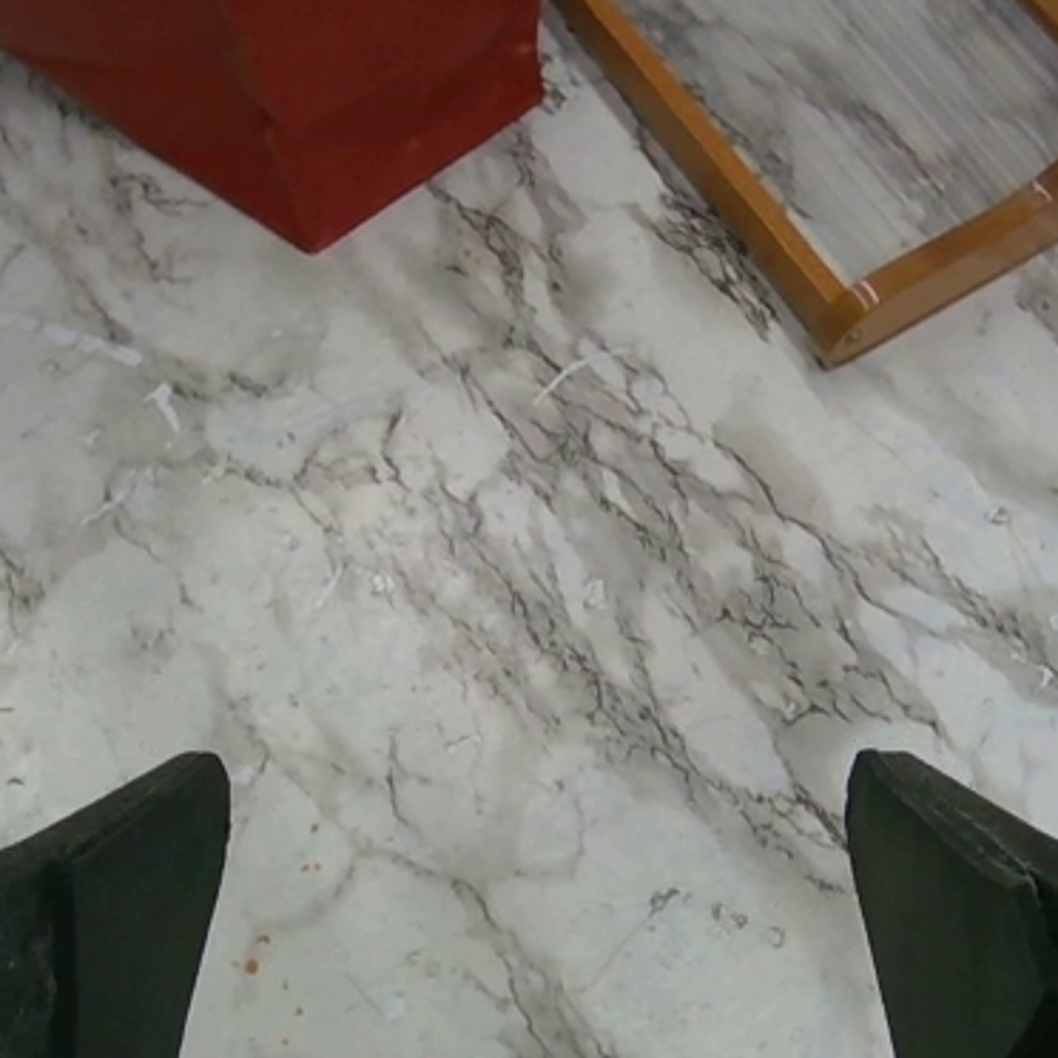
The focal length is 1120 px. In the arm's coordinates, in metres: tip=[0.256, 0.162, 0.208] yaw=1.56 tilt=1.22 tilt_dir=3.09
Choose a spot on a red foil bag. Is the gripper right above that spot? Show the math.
Red foil bag: pixel (308, 81)
Where the gripper would land: (495, 915)
Offset right in the picture ≈ -0.063 m
Offset up in the picture ≈ 0.242 m
Picture right, in the arm's axes = (cos(yaw), sin(yaw)) = (cos(1.56), sin(1.56)) = (0.011, 1.000)
Picture up, in the arm's axes = (-sin(yaw), cos(yaw)) = (-1.000, 0.011)
Move = offset right · picture right + offset up · picture up = -0.063 · (0.011, 1.000) + 0.242 · (-1.000, 0.011) = (-0.243, -0.060) m
New position = tip + move = (0.256, 0.162) + (-0.243, -0.060) = (0.013, 0.102) m
Length of the move = √((-0.243)² + (-0.060)²) = 0.250 m
Lined up (within 0.02 m)? 0.250 ≥ 0.02, so no
